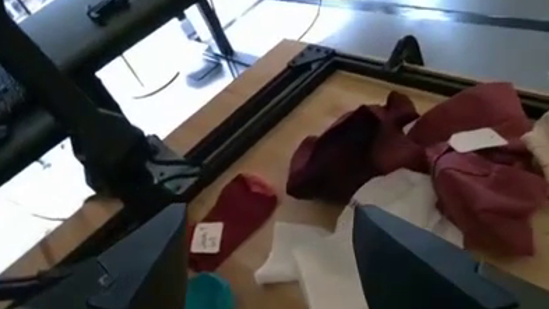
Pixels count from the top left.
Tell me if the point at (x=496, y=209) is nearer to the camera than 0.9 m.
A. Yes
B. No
A

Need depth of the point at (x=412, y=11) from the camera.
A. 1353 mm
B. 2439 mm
B

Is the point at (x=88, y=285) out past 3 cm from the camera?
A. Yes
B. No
A

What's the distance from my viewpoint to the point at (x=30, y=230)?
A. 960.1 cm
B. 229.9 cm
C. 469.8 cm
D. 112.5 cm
B

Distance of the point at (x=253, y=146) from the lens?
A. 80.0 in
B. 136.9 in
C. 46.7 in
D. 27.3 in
D

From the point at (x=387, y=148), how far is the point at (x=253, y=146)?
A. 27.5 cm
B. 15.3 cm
A

